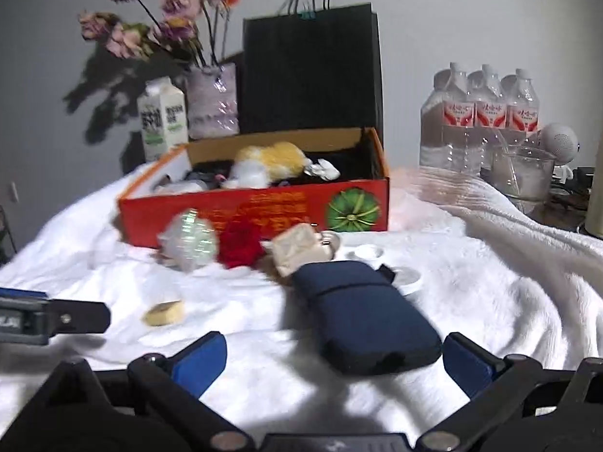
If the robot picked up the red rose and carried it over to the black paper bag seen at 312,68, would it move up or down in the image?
up
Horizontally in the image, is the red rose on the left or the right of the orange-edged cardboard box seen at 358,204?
left
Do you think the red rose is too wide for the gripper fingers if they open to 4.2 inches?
nope
